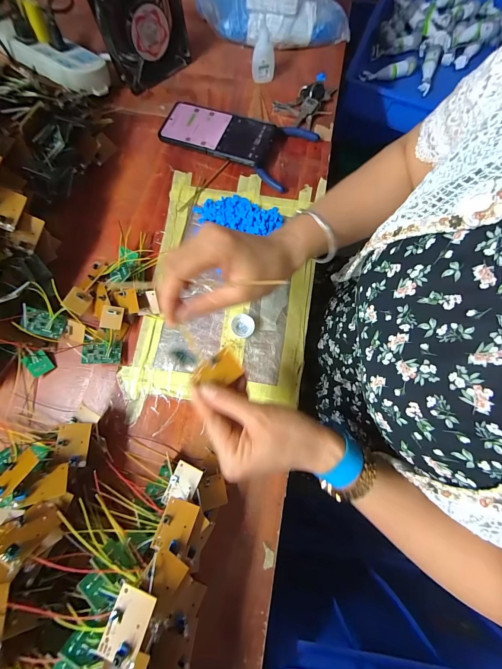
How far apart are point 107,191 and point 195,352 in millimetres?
296

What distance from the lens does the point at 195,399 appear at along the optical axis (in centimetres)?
24.6

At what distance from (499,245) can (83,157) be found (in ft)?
1.741

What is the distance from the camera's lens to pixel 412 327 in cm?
20.4

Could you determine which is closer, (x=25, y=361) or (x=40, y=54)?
(x=25, y=361)

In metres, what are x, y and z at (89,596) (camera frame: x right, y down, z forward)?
(-0.143, 0.233, 0.246)

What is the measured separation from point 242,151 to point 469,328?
0.394 meters

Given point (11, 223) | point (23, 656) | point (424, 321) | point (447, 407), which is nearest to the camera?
point (447, 407)

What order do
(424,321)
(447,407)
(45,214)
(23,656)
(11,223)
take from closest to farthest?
1. (447,407)
2. (424,321)
3. (23,656)
4. (11,223)
5. (45,214)

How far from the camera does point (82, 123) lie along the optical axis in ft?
1.366

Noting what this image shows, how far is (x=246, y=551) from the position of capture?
31.4cm

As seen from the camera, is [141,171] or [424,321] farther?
[141,171]

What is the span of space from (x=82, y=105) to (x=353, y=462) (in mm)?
605

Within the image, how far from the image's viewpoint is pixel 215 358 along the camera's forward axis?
0.266m

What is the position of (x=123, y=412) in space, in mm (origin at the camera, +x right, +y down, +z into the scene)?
(-162, 98, 350)

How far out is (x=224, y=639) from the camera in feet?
0.970

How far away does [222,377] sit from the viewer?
260 mm

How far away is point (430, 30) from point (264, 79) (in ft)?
2.312

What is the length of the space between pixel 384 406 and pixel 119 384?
0.309 metres

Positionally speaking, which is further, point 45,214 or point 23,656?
point 45,214

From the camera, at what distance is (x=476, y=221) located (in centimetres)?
17.1

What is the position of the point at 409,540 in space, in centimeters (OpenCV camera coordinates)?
(13.5, 17.6, 23.6)

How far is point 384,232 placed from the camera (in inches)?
9.38
